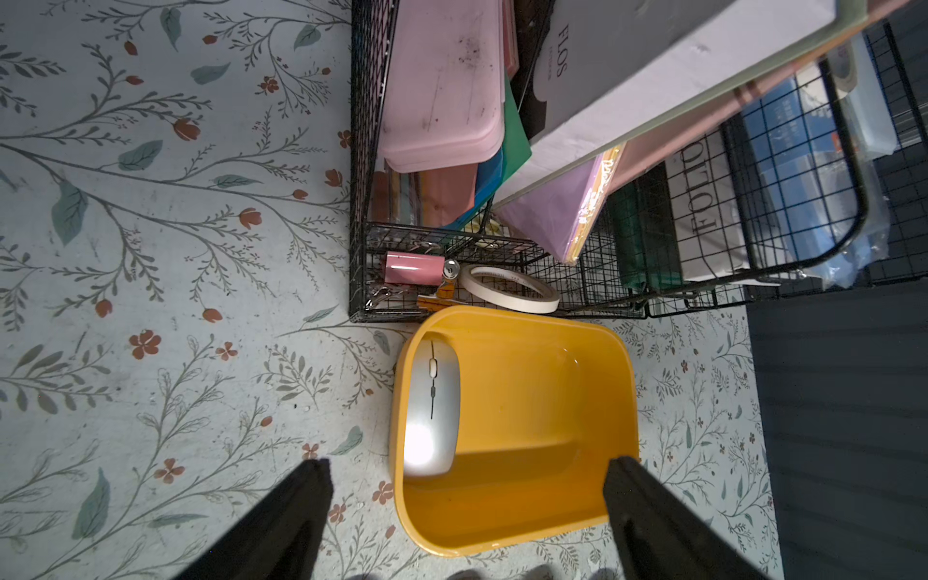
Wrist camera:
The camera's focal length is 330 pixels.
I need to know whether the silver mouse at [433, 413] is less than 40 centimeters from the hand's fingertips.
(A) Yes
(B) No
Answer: (A) Yes
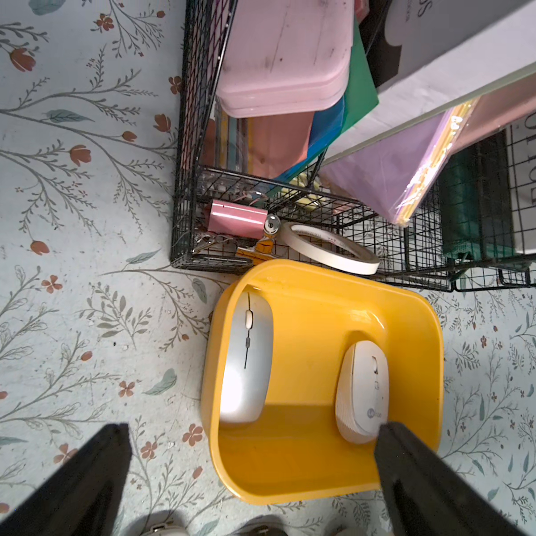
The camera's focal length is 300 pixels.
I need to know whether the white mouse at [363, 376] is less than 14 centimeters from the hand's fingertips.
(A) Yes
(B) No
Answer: (B) No
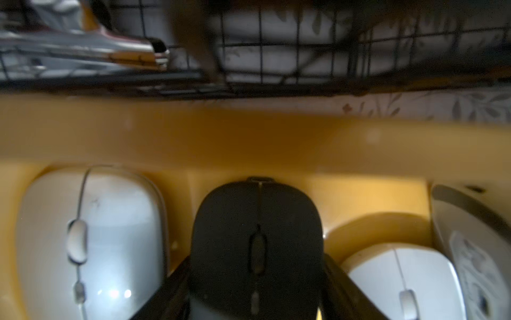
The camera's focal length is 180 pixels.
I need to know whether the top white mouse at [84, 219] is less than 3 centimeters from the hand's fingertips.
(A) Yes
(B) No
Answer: (B) No
